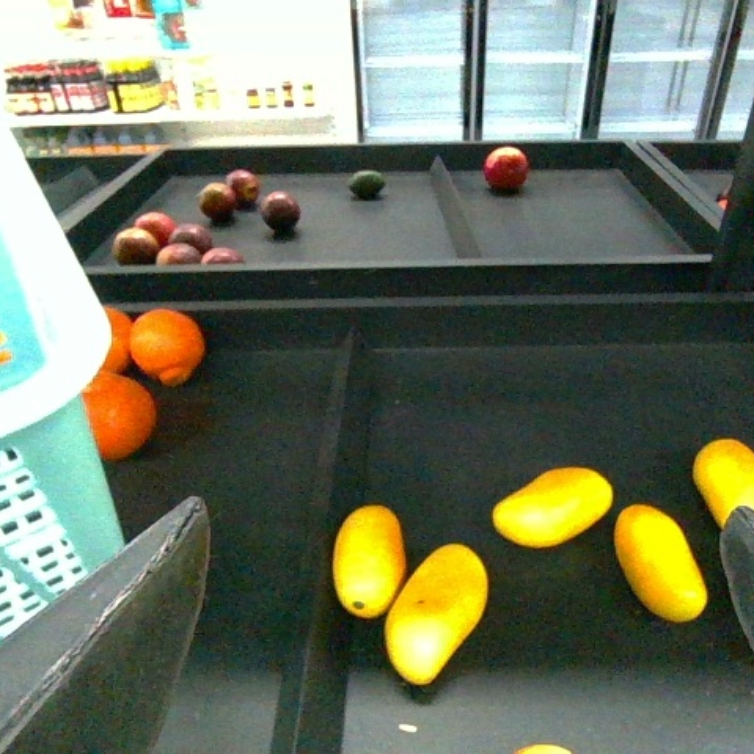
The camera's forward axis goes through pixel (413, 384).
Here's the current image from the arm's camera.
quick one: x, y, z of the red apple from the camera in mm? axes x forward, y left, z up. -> (1420, -207, 490)
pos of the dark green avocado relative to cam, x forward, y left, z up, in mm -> (1428, 108, 456)
